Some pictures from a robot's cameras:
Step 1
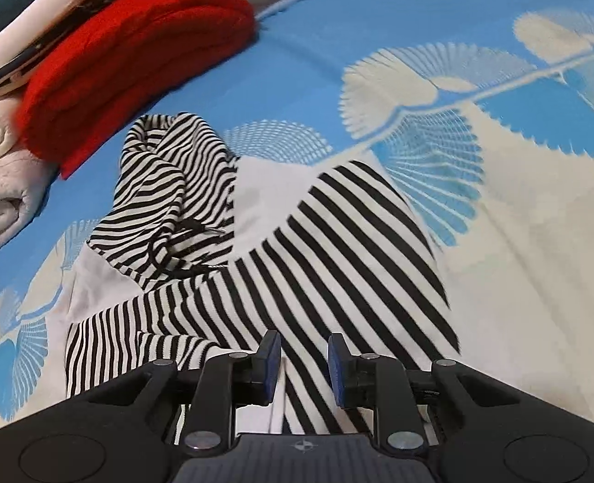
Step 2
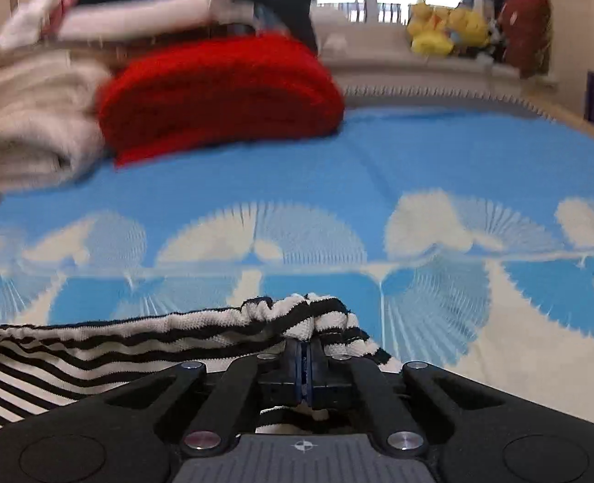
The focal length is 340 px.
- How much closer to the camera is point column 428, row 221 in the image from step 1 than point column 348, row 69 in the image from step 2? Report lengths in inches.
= 34.3
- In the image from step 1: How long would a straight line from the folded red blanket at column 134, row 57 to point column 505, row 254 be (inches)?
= 27.7
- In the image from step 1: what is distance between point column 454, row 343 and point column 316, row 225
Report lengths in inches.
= 6.0
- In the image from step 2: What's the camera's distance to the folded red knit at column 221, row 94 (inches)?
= 27.0
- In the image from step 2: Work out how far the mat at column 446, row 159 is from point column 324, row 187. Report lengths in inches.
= 10.6
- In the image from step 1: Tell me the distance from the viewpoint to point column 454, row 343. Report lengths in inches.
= 8.2
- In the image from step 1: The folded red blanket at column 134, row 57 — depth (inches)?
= 22.3
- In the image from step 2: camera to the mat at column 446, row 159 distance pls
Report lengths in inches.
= 24.7
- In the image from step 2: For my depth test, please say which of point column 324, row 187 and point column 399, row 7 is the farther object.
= point column 399, row 7
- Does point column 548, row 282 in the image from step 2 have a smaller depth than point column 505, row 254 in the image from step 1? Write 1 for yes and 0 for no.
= 0
